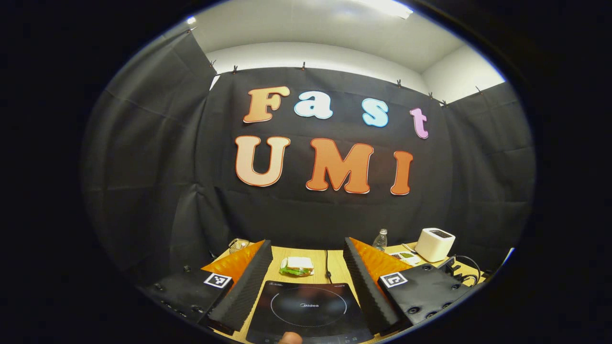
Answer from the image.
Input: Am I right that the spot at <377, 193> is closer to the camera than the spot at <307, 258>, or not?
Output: no
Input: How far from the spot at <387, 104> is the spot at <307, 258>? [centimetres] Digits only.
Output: 107.5
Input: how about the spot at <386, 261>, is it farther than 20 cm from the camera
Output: no
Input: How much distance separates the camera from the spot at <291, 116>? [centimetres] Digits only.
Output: 80.5
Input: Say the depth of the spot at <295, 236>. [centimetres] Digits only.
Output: 80.1
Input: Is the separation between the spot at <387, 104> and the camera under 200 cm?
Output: yes
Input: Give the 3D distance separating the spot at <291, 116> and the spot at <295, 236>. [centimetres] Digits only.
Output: 76.8
